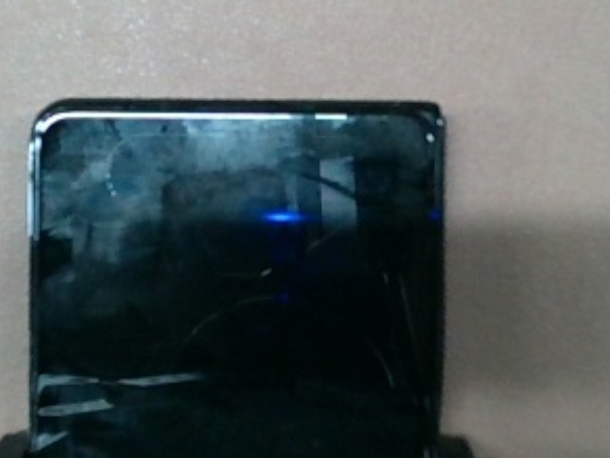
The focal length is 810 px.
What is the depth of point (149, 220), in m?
0.138
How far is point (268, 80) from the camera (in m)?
0.151
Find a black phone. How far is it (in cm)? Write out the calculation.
Position in the image: (235, 387)
Edges: (32, 387), (439, 387)
Apparent span = 439 - 32 = 407 px
Actual span: about 7.0 cm
Distance from the camera = focal length * actual span / apparent span = 810 * 7.0 / 407 = 13.9 cm
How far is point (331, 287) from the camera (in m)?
0.139
